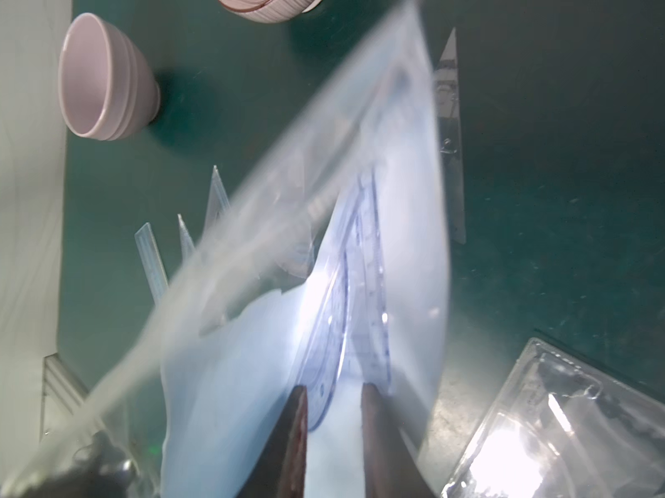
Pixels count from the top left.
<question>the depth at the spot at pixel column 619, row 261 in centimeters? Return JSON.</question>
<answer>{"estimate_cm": 15.5}</answer>
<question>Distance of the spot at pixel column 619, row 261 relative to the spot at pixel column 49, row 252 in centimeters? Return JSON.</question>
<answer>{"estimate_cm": 73.8}</answer>
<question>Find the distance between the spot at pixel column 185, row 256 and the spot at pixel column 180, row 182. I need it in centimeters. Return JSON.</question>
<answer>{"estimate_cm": 8.2}</answer>
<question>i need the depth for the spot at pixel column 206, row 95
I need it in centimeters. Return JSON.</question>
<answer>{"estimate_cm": 30.2}</answer>
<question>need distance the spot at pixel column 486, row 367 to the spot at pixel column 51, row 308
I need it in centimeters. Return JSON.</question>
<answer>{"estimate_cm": 71.0}</answer>
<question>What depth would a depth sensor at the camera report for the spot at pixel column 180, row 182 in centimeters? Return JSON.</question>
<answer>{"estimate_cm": 33.0}</answer>
